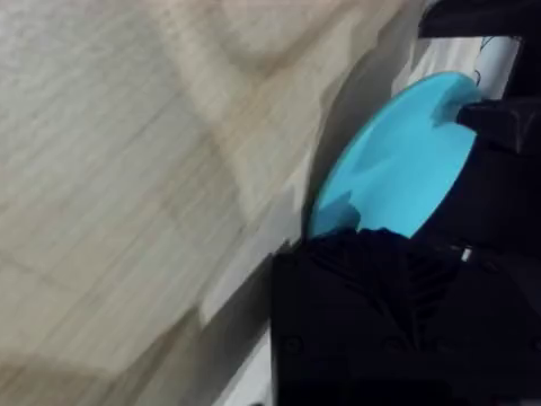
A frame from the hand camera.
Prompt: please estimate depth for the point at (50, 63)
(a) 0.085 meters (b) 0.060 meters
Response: (b)

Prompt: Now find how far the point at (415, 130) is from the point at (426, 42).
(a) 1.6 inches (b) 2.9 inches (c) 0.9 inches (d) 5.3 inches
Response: (d)

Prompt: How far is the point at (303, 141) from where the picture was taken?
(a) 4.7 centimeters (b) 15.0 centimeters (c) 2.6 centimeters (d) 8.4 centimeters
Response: (b)

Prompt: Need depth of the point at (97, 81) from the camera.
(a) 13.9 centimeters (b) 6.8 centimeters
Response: (b)

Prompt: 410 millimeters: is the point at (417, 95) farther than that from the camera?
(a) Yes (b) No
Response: (b)

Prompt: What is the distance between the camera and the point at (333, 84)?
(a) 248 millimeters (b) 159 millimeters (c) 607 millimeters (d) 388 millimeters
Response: (b)

